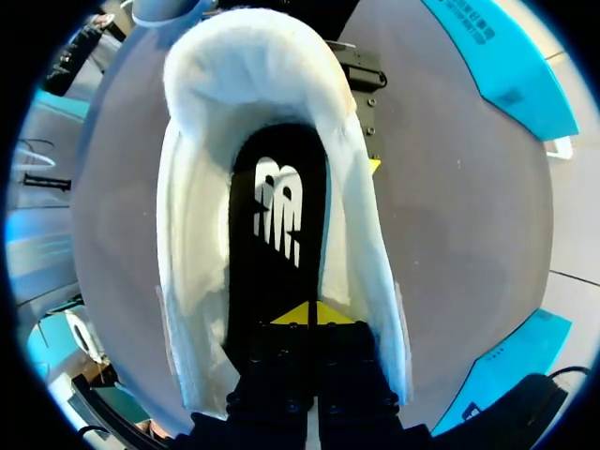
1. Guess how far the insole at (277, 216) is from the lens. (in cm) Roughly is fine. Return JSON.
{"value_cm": 10}
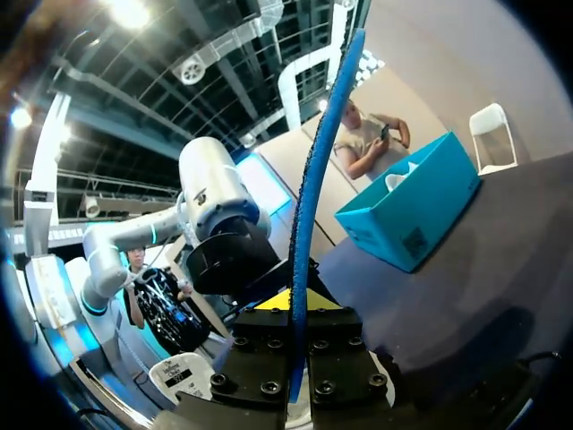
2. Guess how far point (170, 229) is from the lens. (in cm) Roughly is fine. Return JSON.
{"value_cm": 54}
